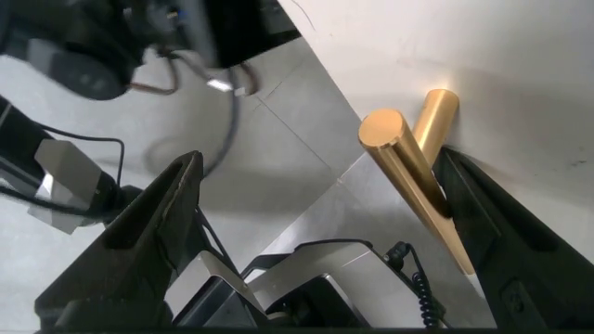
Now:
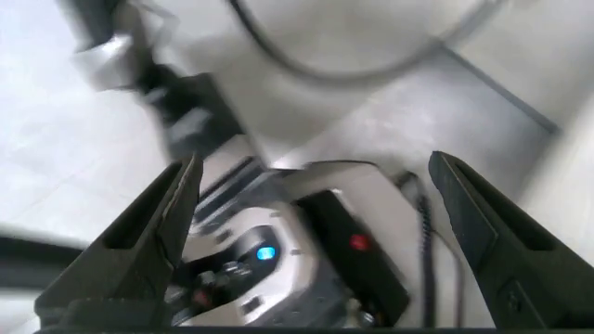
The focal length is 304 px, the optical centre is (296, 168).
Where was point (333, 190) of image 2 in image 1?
[326, 276]
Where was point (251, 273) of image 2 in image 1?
out of view
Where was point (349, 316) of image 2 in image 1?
out of view
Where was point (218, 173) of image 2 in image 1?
[183, 298]
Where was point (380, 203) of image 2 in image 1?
[377, 287]
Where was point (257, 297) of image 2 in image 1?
out of view
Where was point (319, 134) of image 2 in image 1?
[316, 202]
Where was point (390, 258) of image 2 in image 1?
out of view
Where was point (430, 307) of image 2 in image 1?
out of view
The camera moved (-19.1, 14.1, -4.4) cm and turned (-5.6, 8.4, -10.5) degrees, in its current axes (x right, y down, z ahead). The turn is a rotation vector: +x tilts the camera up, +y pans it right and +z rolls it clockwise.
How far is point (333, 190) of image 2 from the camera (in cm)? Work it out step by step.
In image 1: (326, 276)
Lens distortion: small
Without the rotation = (326, 276) rotated by (5.6, -8.4, 10.5) degrees = (264, 243)
Disparity in x = 264 − 333 = -69 px
Pixels from centre = 264 − 296 = -32 px
Depth = (focal length × move right − pixels from centre × move ahead) ÷ disparity = (304 × (-19.1) − (-32) × (-4.4)) ÷ (-69) = (-5806.4 − 140.8) ÷ (-69) = -5947.2 ÷ (-69) = 86.2 cm
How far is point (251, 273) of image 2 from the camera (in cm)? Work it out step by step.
In image 1: out of view, so can't triangulate
Depth by eye ≈ 57.0 cm
